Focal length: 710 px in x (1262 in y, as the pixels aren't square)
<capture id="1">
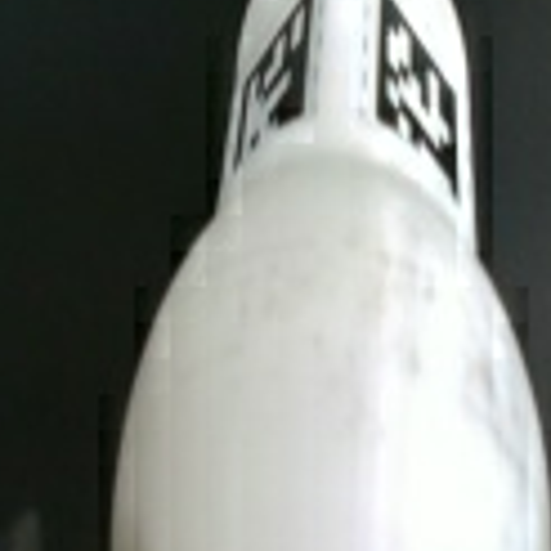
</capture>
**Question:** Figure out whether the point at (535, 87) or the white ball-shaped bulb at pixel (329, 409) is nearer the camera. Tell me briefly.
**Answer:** Closer: the white ball-shaped bulb at pixel (329, 409)

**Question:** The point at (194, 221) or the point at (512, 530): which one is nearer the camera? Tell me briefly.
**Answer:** The point at (512, 530).

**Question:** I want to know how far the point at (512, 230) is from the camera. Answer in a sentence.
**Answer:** Its depth is about 15 centimeters.

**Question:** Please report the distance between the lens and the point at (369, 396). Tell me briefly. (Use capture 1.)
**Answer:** Estimated at 8 centimeters.

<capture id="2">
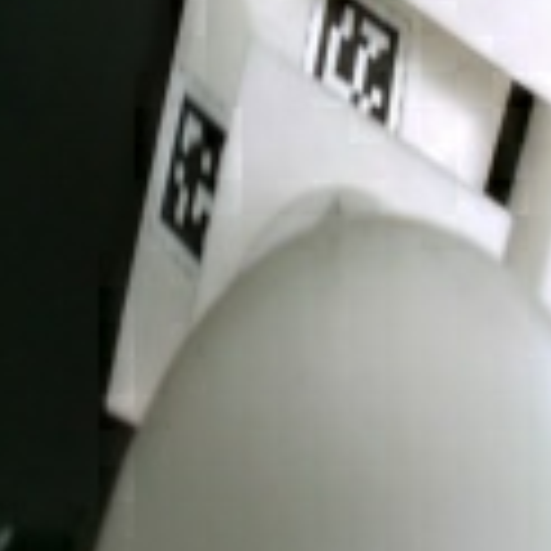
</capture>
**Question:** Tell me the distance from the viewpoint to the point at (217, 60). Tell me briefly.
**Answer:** Depth: 18 centimeters.

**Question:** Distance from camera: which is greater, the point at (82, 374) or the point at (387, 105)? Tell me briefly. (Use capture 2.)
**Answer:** The point at (82, 374), I'd say.

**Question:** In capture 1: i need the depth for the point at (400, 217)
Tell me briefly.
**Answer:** 9 centimeters or so.

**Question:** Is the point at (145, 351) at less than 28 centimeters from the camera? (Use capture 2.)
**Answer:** Yes.

